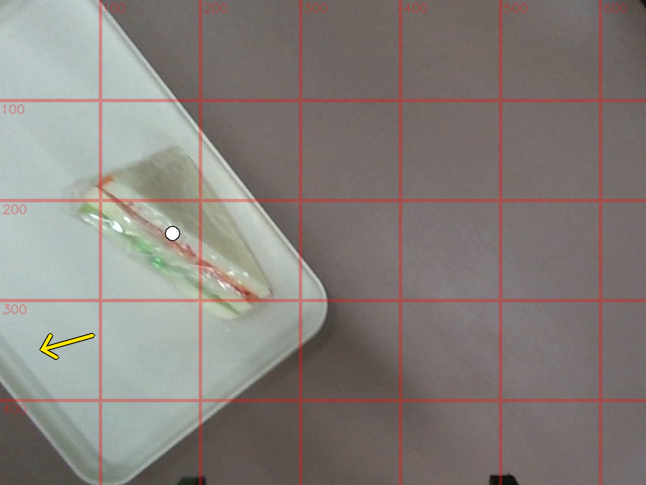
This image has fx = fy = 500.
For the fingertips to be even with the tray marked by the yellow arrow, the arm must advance 27 cm.
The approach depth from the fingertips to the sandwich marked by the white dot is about 19 cm.
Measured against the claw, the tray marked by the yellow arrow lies left.
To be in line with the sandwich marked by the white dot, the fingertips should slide 13 cm left.
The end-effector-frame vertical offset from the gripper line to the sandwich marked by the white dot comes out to 8 cm up.
